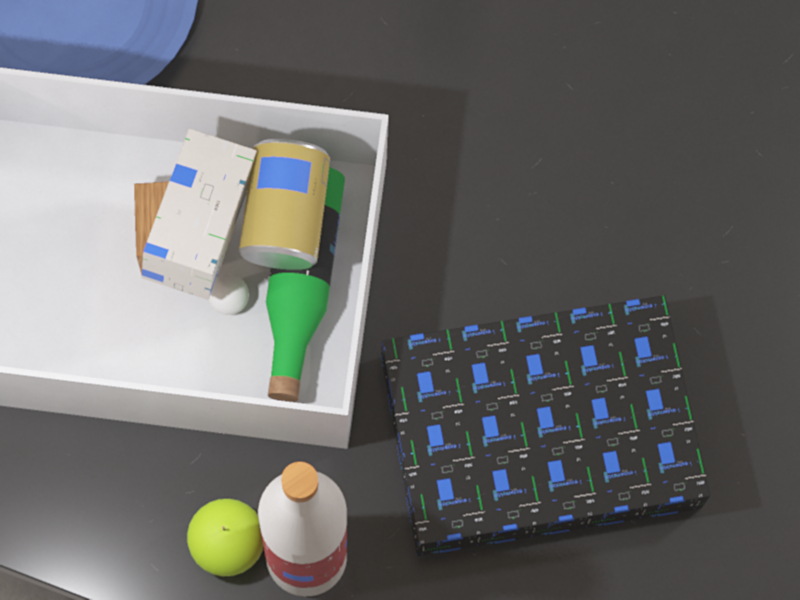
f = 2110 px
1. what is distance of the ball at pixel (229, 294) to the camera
~2.04 meters.
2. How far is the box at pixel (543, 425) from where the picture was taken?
~1.99 meters.
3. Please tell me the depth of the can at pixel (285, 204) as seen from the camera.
~1.96 meters.
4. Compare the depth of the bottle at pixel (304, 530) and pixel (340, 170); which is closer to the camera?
The bottle at pixel (304, 530).
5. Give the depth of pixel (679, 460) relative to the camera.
~1.98 meters.
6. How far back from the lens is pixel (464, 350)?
~2.01 meters.
